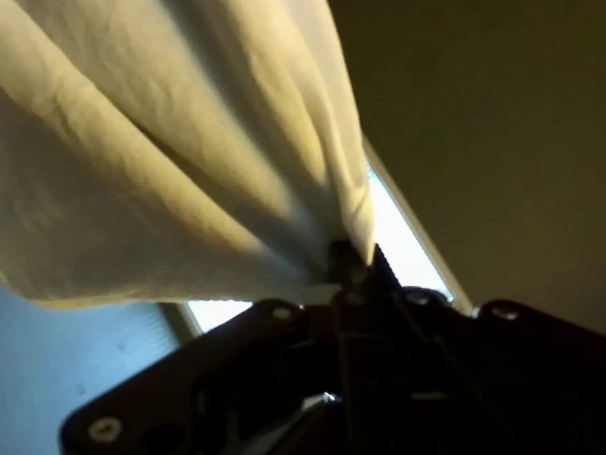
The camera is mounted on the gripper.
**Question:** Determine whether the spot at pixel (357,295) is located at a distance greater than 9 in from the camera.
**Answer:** No

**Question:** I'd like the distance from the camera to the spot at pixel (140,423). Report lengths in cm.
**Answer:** The spot at pixel (140,423) sits about 8.5 cm away.

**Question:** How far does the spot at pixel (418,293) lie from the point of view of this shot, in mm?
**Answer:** The camera is 133 mm from the spot at pixel (418,293).

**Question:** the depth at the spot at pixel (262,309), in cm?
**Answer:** Somewhere near 12.0 cm.

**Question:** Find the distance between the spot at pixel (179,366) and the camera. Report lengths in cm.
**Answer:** It's 10.0 cm away.

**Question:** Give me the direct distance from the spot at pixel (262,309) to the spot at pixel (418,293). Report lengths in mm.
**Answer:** Roughly 40 mm.

